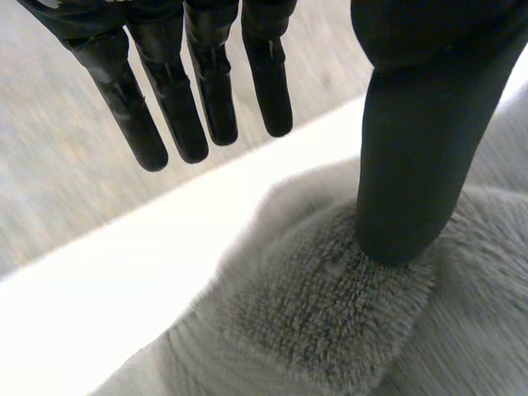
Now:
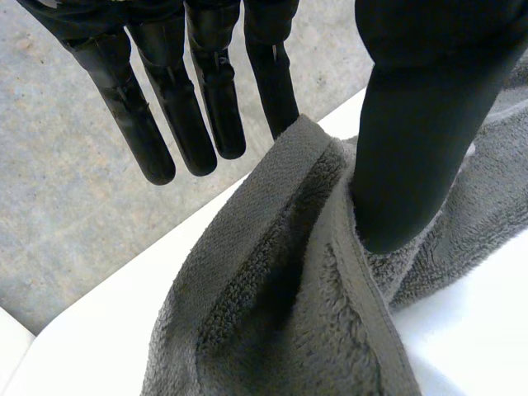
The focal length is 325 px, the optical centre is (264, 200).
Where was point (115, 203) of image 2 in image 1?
[85, 168]
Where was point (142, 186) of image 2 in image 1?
[117, 155]
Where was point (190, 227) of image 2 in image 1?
[161, 206]
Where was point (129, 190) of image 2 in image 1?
[102, 157]
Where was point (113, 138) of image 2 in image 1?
[94, 98]
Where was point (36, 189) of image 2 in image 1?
[1, 138]
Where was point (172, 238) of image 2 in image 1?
[140, 215]
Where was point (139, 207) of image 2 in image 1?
[110, 176]
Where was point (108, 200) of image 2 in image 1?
[78, 164]
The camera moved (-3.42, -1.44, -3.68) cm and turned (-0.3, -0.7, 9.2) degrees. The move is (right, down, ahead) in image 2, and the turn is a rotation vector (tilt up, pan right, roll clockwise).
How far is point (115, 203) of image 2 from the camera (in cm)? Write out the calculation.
Match in image 1: (85, 168)
Lens distortion: small
Corrected for the turn = (85, 168) rotated by (0.3, 0.7, -9.2) degrees = (87, 195)
Parallax in x = 87 - 115 = -28 px
Pixels from centre = 87 - 264 = -177 px
Depth = (focal length * move right - pixels from centre * move ahead) / parallax = (325 * (-3.42) - (-177) * (-3.68)) / (-28) = (-1111.5 - 651.36) / (-28) = -1762.86 / (-28) = 63.0 cm
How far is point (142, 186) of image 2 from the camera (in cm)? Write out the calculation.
Match in image 1: (117, 155)
Lens distortion: small
Corrected for the turn = (117, 155) rotated by (0.3, 0.7, -9.2) degrees = (116, 177)
Parallax in x = 116 - 142 = -26 px
Pixels from centre = 116 - 264 = -148 px
Depth = (focal length * move right - pixels from centre * move ahead) / parallax = (325 * (-3.42) - (-148) * (-3.68)) / (-26) = (-1111.5 - 544.64) / (-26) = -1656.14 / (-26) = 63.7 cm
